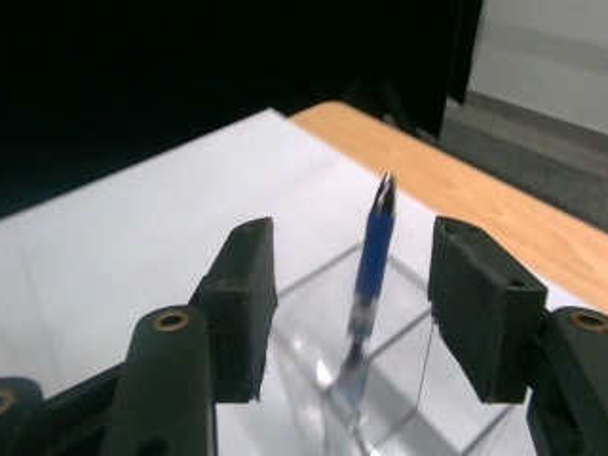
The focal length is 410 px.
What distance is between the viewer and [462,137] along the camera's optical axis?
163.9 cm

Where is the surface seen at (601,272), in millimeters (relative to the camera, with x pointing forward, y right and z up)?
(307, 227, -34)

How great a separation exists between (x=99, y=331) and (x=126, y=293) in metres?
0.034

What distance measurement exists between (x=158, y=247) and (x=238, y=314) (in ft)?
0.969

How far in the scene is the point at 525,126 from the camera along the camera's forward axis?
1.598m

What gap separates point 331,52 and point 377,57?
7.63 inches

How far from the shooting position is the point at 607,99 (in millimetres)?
1328

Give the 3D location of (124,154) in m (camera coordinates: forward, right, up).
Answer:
(0.922, -0.396, 0.162)

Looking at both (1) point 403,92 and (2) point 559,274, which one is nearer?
(2) point 559,274

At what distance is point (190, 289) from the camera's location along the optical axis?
311mm

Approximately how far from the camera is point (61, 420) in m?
0.060

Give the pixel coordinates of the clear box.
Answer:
[409,390]

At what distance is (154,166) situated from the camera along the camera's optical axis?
0.443m

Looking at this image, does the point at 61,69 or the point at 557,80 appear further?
the point at 557,80

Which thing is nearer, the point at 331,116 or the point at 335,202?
the point at 335,202

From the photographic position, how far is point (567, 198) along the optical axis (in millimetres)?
1314

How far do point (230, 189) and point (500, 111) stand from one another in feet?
5.246

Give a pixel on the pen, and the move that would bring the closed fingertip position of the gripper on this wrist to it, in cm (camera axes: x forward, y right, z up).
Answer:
(371, 276), offset (6.3, 1.6, -1.4)

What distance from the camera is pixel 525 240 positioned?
339mm
